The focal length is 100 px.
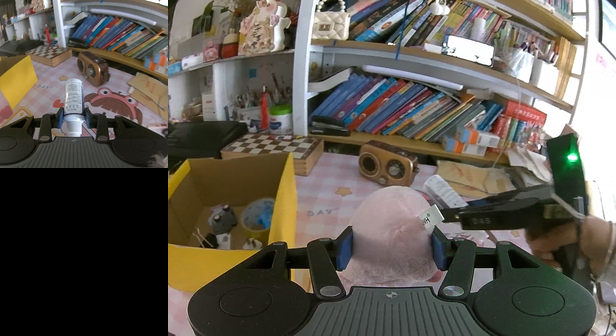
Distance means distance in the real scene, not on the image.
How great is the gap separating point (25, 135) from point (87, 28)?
0.551 meters

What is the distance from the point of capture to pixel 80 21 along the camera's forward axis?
1.578 feet

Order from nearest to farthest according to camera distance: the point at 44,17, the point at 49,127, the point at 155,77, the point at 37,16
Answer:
the point at 49,127 < the point at 155,77 < the point at 37,16 < the point at 44,17

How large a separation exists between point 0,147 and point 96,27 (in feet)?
1.781

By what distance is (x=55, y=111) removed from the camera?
264 mm

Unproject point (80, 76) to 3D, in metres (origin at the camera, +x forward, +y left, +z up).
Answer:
(0.385, 0.013, 0.027)

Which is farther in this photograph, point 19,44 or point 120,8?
point 19,44

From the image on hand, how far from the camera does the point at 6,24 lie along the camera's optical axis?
1.269 metres

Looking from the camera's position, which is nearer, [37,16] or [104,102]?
[104,102]

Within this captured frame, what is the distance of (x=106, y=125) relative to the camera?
7.6 cm

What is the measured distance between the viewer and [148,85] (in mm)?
329

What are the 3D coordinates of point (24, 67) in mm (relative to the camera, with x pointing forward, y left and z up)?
(284, 200, 58)

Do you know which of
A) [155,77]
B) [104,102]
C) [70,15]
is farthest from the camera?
[70,15]

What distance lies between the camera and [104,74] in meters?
0.300

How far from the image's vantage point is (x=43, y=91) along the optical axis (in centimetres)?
32.4

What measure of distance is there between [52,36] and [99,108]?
23.17 inches

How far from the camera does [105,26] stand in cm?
42.4

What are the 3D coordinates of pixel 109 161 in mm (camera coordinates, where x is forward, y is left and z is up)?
(36, -14, -38)

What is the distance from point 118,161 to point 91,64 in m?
0.289

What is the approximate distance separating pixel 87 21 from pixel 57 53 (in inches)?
9.43

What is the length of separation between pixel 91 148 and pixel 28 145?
0.036 metres

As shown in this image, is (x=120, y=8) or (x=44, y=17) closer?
(x=120, y=8)

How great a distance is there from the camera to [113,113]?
25.7 centimetres
